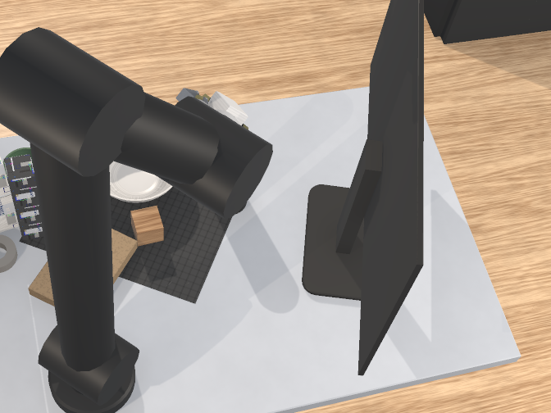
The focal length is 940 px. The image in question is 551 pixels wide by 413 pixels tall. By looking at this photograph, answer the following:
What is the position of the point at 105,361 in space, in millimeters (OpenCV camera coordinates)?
(-242, 221, 1347)

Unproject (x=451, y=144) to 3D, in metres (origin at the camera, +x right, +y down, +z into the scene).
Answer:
(0.479, -0.169, 2.545)

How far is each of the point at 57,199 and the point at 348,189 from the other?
81.8cm

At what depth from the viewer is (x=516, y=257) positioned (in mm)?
2387

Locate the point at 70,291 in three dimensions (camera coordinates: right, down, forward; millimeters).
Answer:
(-245, 102, 1137)

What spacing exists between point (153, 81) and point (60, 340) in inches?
52.56

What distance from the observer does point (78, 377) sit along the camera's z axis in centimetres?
135.3

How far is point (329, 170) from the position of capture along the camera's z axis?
1.73m

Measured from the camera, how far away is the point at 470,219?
243.0 cm

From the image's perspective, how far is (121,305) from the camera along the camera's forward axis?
1.55 metres

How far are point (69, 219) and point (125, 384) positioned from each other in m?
0.52

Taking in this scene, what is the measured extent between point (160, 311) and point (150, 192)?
22.5cm

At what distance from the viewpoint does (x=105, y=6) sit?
2653mm

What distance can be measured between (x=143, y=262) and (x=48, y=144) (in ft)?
2.47

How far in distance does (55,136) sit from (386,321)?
0.55 meters

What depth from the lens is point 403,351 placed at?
1.56 m

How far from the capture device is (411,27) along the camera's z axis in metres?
1.32

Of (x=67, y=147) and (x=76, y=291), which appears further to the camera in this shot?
(x=76, y=291)

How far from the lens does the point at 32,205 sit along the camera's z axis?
4.933 ft
